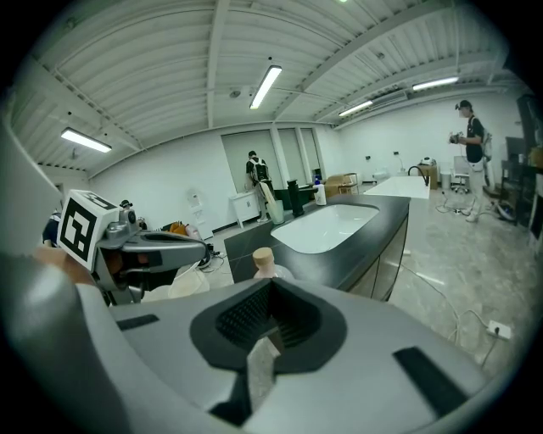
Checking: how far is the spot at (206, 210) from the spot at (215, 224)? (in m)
roughly 0.403 m
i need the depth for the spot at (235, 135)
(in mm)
roughly 3060 mm
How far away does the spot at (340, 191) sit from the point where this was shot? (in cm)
roughly 280.7 cm
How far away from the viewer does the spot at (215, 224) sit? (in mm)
roughly 3084 mm
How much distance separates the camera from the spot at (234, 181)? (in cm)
roughly 322.2 cm
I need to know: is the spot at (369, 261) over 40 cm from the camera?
nope
